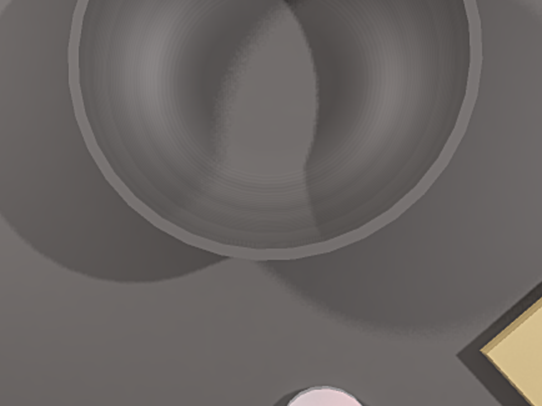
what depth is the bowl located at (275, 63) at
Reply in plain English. The camera sees the bowl located at (275, 63) at a depth of 188 mm.
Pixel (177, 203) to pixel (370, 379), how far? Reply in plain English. Pixel (370, 379) lies at a distance from pixel (177, 203) of about 81 mm.
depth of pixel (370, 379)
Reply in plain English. The distance from the camera to pixel (370, 379) comes out to 185 mm.
